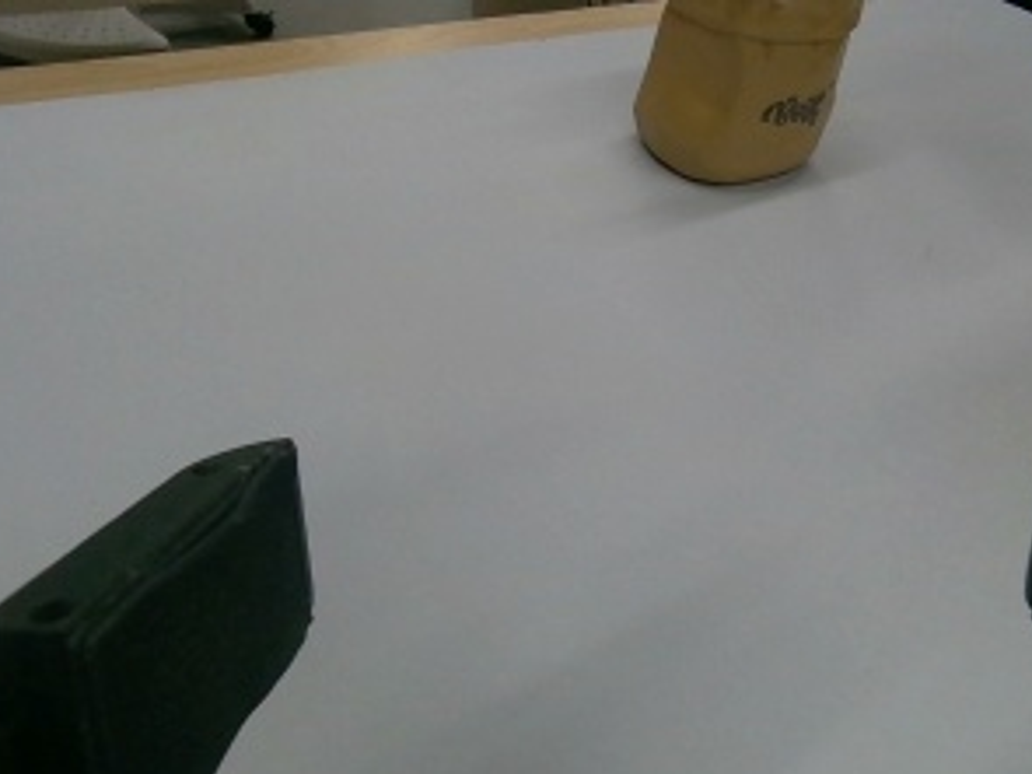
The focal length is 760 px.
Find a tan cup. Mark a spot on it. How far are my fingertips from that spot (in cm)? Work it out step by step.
Where the fingertips would meet: pixel (653, 471), depth ≈ 11.4 cm
Tan cup: pixel (732, 103), depth ≈ 29.7 cm
Forward = object depth - fingertip depth = 29.7 - 11.4 = 18.3 cm
Right of the fingertips ≈ 4.7 cm
Down from the fingertips ≈ -13.2 cm
Total distance = sqrt(forward^2 + right^2 + down^2) = sqrt(18.3^2 + 4.7^2 + (-13.2)^2) = 23.0 cm
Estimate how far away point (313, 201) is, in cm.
28.3
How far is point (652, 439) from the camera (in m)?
0.215
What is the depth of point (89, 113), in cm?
31.2
